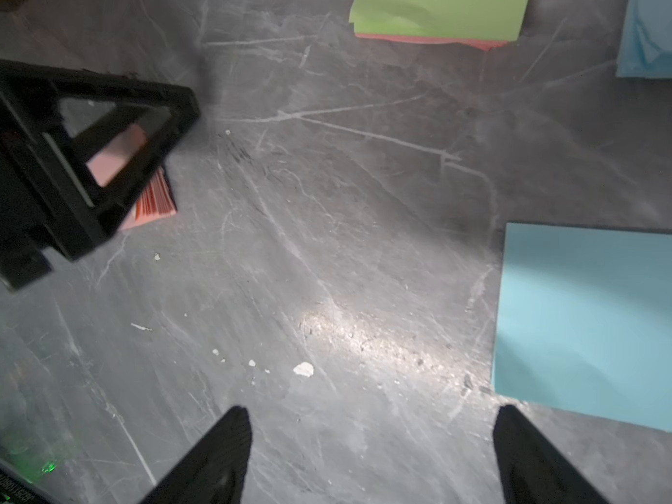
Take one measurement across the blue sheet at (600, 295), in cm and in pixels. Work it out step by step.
True size ~ 8.1 cm
Endpoints: (589, 414), (607, 230)
Apparent size = sqrt((607 - 589)**2 + (414 - 230)**2) = 185 px
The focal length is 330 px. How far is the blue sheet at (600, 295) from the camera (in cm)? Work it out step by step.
Depth = focal length * true size / apparent size = 330 * 8.1 / 185 = 14.4 cm
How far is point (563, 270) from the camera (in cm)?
14.9
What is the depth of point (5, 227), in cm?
12.5
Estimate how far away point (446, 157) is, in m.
0.157
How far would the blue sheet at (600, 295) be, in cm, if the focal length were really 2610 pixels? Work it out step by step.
Depth = focal length * true size / apparent size = 2610 * 8.1 / 185 = 114.3 cm
